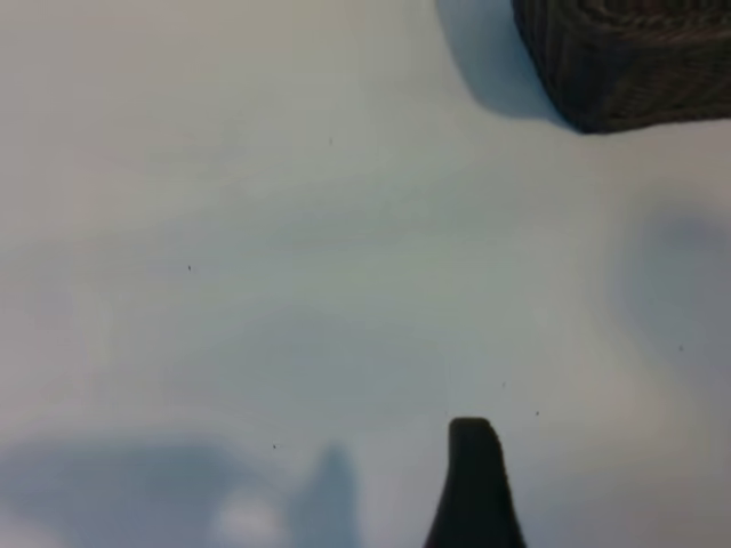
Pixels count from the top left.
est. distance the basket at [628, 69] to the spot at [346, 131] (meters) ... 0.18
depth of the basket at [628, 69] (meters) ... 0.34
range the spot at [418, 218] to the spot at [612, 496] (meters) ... 0.19
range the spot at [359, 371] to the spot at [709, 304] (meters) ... 0.22
